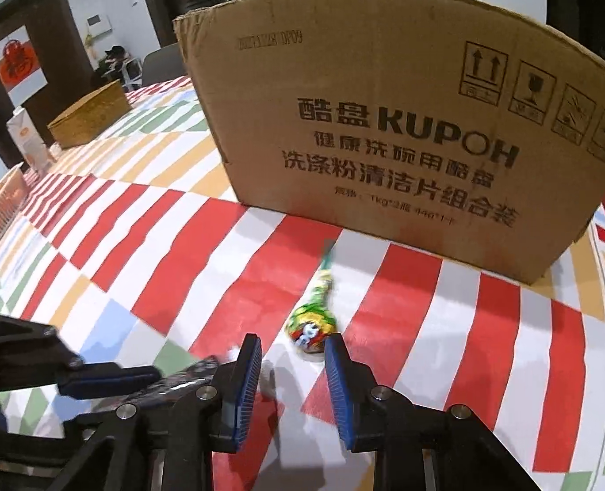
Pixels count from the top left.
Which is the more faraway one, the spot at (334,100) or the spot at (291,148)? The spot at (291,148).
Note to self: check how much farther the spot at (86,237) is from the camera than the spot at (214,311). Give it in centimeters. Approximately 6.8 cm.
Camera distance of the spot at (306,113)? Give it in centimeters. Approximately 12.1 cm.
